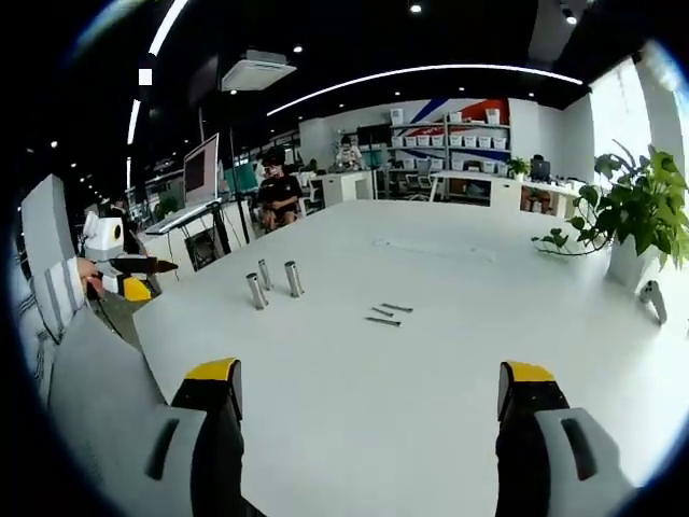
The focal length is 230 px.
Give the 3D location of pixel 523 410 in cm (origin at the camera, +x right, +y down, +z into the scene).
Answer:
(8.0, 7.2, 7.2)

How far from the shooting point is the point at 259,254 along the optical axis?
552 mm

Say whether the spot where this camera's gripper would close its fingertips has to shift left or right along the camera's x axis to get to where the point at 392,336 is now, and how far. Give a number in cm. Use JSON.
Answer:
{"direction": "right", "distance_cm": 3.8}

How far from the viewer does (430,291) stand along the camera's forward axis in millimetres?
352

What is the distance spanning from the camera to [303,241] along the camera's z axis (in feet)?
1.94

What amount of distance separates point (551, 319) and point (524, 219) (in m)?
0.51

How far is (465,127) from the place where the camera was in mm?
3268

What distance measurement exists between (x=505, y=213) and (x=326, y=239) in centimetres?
60.9

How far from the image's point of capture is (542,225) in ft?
1.82

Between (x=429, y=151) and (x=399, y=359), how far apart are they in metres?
4.17

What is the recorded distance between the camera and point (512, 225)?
1.867 ft

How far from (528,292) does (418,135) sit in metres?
4.10

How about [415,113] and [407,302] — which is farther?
[415,113]

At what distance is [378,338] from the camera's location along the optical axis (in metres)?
0.28

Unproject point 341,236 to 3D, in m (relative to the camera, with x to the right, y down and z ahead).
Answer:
(-0.046, -0.072, 0.599)

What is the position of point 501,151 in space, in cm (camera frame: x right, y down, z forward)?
(252.2, -199.5, 312.9)

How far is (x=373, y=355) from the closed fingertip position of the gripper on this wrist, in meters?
0.14

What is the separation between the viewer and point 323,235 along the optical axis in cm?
62.0

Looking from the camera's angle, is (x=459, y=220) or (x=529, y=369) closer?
(x=529, y=369)

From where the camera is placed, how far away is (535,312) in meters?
0.26

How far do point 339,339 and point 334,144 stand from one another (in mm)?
4839

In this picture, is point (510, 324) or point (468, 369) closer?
point (468, 369)

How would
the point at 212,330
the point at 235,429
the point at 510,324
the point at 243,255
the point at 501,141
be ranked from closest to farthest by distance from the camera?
1. the point at 235,429
2. the point at 510,324
3. the point at 212,330
4. the point at 243,255
5. the point at 501,141

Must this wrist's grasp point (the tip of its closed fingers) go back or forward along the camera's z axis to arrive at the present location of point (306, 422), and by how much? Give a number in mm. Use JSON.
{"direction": "forward", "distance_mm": 56}

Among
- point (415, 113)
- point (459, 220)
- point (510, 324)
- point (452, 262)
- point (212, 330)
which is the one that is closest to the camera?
point (510, 324)

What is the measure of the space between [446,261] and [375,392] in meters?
0.30

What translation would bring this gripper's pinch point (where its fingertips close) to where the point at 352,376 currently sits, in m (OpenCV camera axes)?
(-0.011, 0.063, 0.106)
